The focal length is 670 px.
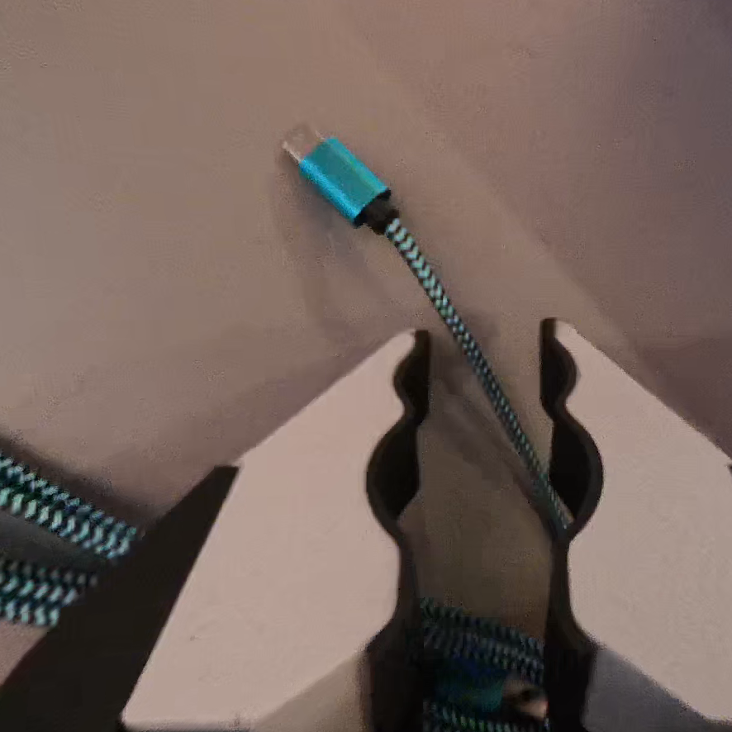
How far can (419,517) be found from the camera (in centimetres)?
15.5

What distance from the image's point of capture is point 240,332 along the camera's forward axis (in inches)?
5.87

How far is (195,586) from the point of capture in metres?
0.080

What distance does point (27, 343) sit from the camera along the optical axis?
14.2 centimetres

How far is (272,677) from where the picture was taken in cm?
6.7

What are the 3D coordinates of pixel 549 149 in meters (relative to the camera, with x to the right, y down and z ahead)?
(0.047, -0.054, 0.163)

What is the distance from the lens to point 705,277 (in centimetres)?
17.1

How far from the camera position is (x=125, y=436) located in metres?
0.145

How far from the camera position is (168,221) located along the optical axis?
0.147 m

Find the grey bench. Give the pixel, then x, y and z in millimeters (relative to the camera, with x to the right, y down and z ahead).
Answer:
(124, 39), at (-45, -64, 147)

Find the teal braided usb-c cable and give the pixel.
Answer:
(449,305)
